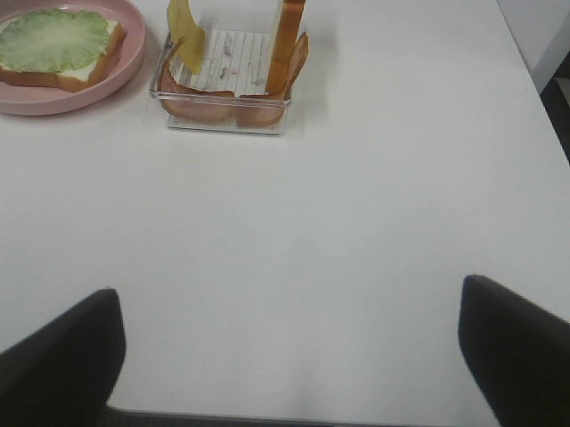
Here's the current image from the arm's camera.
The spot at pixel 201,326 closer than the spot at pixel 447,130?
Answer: yes
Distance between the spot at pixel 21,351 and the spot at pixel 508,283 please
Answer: about 14.4 in
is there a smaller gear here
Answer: no
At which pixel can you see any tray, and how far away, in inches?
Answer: 223,101, 16.6 in
